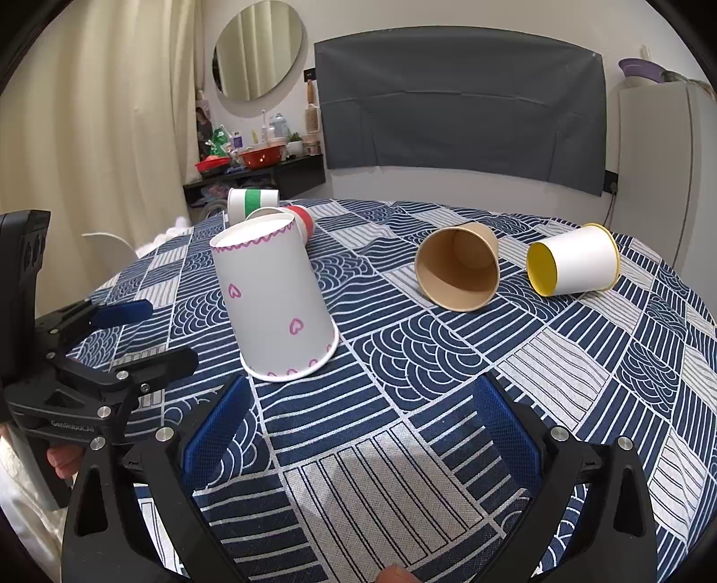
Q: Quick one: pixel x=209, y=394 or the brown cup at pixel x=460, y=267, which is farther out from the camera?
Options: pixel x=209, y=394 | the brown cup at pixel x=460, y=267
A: the brown cup at pixel x=460, y=267
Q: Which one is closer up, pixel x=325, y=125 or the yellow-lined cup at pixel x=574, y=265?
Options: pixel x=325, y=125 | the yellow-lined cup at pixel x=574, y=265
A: the yellow-lined cup at pixel x=574, y=265
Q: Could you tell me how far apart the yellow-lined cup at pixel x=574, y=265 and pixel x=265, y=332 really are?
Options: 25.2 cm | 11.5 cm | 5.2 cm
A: 25.2 cm
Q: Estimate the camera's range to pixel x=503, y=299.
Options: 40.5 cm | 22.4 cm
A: 22.4 cm
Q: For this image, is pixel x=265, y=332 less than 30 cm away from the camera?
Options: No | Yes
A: Yes
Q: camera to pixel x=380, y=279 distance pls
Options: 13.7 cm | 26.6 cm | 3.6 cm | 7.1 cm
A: 26.6 cm
